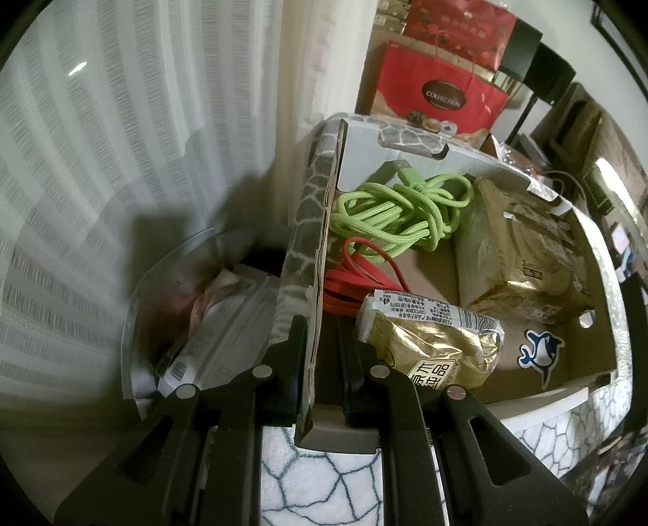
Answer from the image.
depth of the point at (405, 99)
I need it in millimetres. 483 millimetres
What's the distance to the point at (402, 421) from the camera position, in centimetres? 5.7 centimetres
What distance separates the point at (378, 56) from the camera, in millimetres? 411 millimetres
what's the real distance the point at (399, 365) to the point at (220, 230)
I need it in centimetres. 37.4 centimetres
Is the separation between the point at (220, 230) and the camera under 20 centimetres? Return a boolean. false
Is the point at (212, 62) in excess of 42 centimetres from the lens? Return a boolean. false
